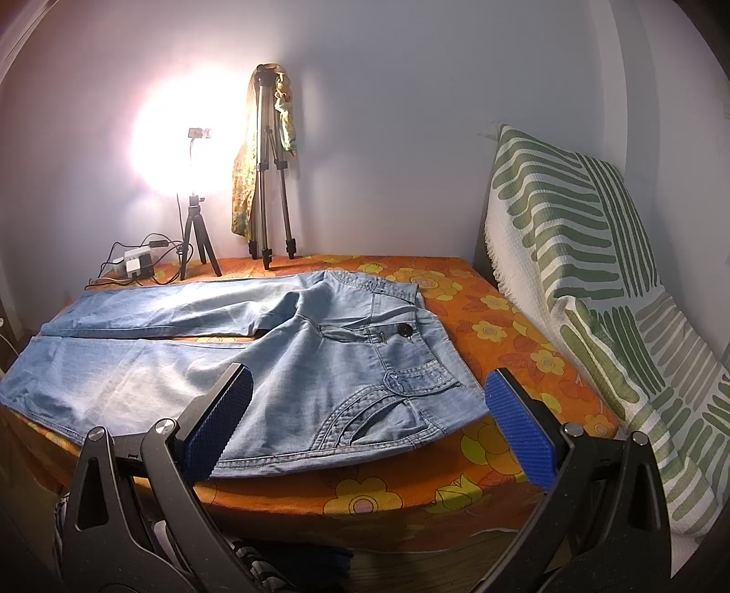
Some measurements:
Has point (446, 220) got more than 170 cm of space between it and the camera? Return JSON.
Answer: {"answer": false}
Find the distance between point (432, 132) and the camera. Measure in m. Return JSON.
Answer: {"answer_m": 0.612}
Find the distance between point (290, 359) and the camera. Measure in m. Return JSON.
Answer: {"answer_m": 0.356}
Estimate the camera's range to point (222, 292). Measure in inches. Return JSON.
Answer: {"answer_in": 22.2}
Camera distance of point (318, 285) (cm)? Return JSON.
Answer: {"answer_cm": 52.7}
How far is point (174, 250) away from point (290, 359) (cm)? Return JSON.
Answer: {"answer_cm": 57.0}
